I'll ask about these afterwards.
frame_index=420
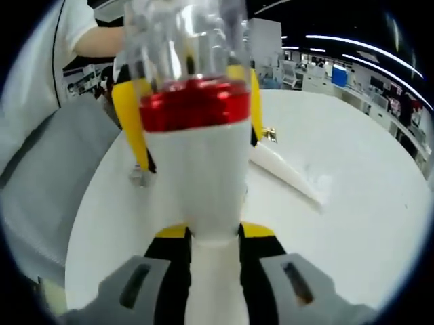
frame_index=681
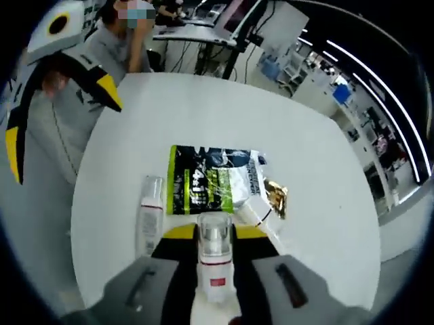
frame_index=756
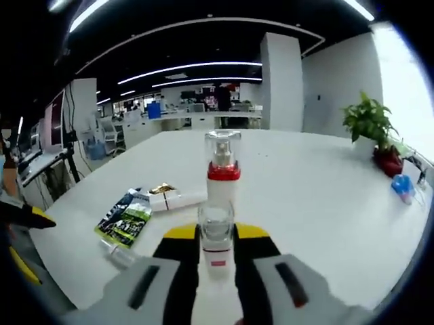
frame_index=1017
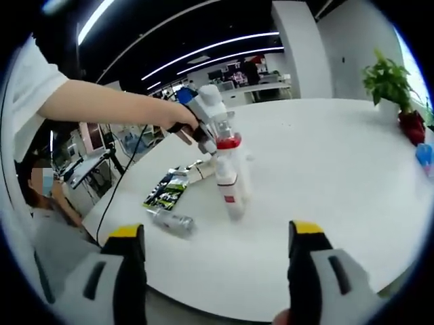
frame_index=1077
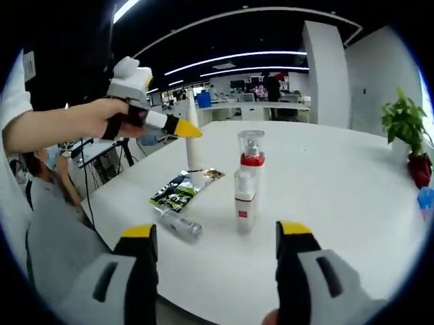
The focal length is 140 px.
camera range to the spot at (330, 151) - 46.1 centimetres
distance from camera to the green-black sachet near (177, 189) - 37.7 centimetres
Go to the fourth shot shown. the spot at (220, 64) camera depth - 456.9 centimetres
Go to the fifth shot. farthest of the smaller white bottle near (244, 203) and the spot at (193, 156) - The spot at (193, 156)
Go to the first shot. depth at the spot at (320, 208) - 13.0 centimetres
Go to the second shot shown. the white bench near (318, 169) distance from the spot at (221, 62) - 216.3 centimetres
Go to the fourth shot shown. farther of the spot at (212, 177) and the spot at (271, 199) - The spot at (212, 177)
